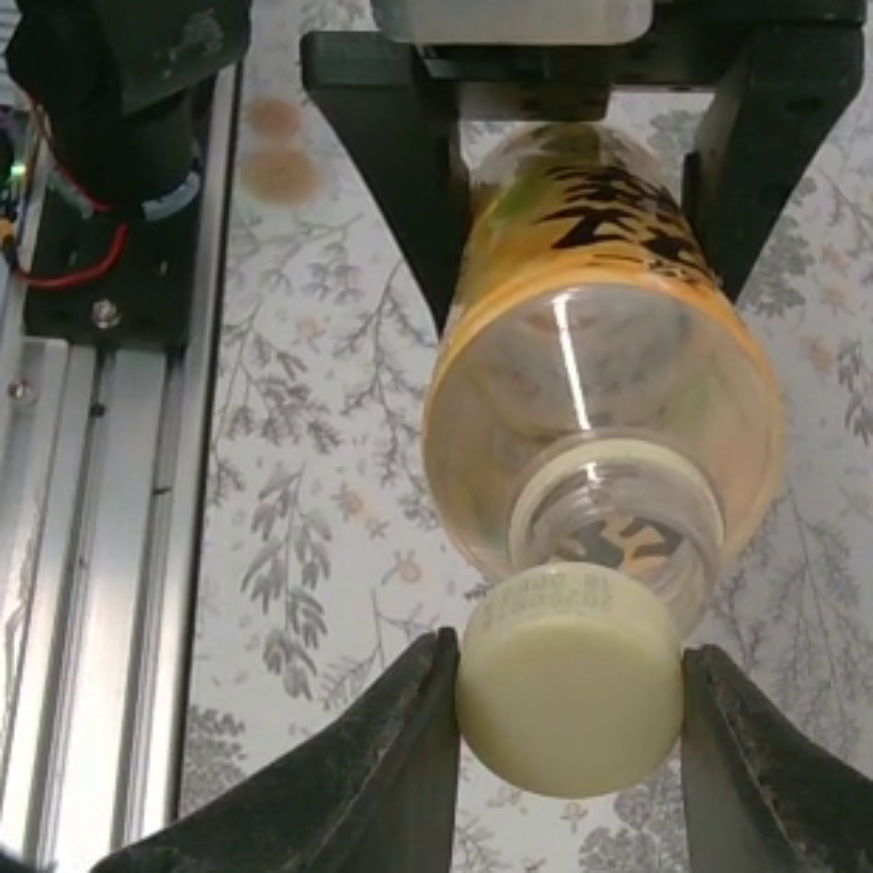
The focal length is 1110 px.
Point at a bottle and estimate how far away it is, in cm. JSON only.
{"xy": [600, 416], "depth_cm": 17.3}
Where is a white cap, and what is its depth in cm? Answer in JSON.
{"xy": [569, 696], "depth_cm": 14.0}
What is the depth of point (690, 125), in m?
0.673
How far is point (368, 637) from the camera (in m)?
0.475
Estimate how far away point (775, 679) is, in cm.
51.5
